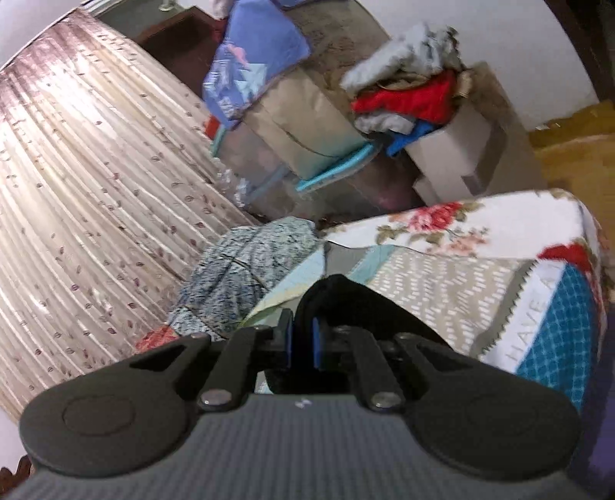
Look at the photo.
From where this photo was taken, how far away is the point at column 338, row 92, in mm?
About 578 mm.
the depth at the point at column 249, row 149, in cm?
About 109.4 cm.
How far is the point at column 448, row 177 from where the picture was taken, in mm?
About 521 mm.
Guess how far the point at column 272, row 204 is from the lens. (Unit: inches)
About 47.1 in.
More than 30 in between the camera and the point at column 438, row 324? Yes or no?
No.
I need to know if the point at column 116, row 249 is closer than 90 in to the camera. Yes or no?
Yes.
